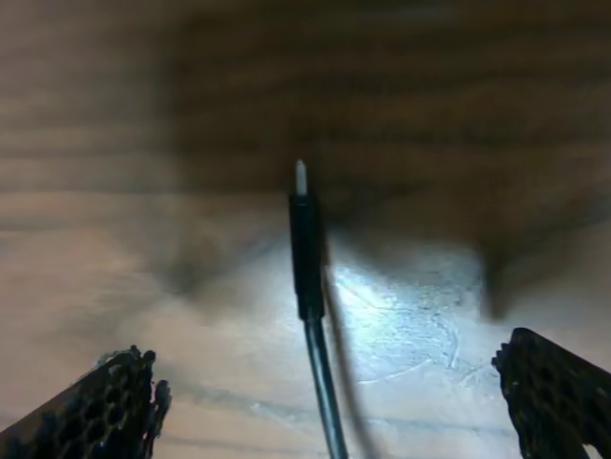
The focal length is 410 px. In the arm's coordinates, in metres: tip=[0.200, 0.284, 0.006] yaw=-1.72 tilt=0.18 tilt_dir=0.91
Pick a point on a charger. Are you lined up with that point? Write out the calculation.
Charger: at (306, 242)
Where the gripper would land: (321, 339)
Offset right in the picture ≈ -0.004 m
Offset up in the picture ≈ 0.028 m
Picture right, in the arm's axes = (cos(yaw), sin(yaw)) = (cos(-1.72), sin(-1.72)) = (-0.149, -0.989)
Picture up, in the arm's axes = (-sin(yaw), cos(yaw)) = (0.989, -0.149)
Move = offset right × picture right + offset up × picture up = -0.004 × (-0.149, -0.989) + 0.028 × (0.989, -0.149) = (0.028, 0.000) m
New position = tip + move = (0.200, 0.284) + (0.028, 0.000) = (0.228, 0.284) m
Distance to move = √(0.028² + 0.000²) = 0.028 m
Lined up (within 0.02 m)? 0.028 ≥ 0.02, so no
